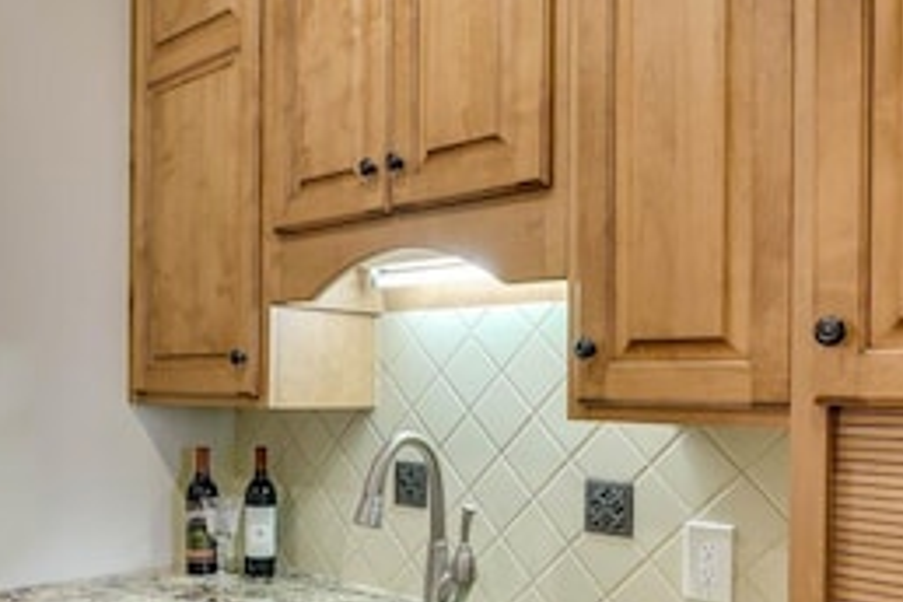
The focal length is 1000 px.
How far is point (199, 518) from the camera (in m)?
2.329
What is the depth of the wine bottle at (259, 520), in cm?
229.9
